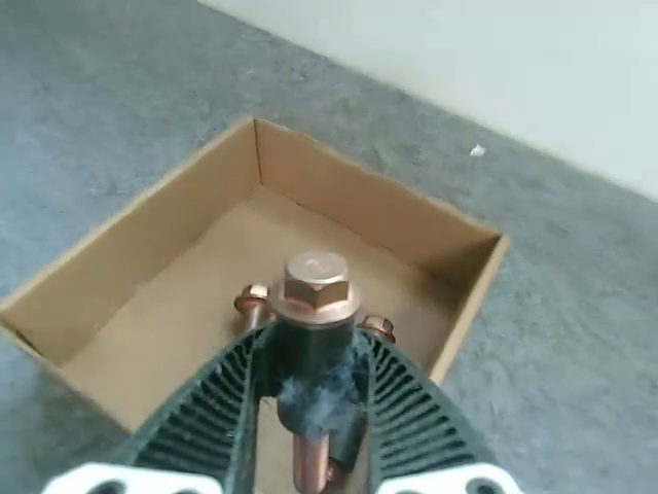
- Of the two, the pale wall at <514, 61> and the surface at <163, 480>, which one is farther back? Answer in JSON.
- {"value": "pale wall at <514, 61>"}
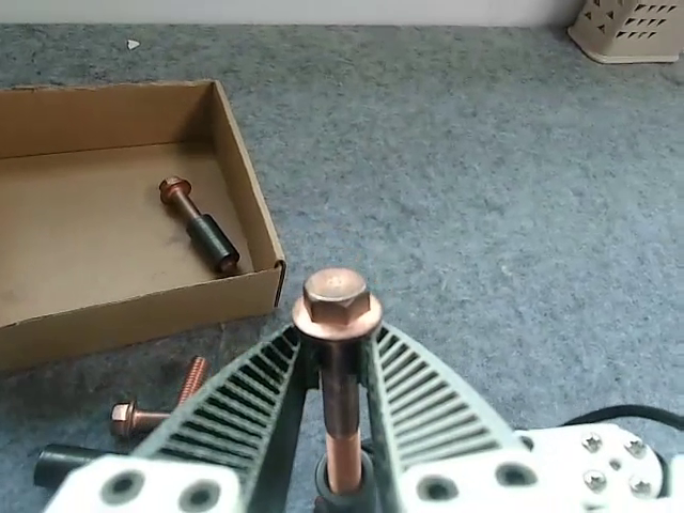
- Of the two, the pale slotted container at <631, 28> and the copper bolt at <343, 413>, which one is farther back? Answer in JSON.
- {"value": "pale slotted container"}
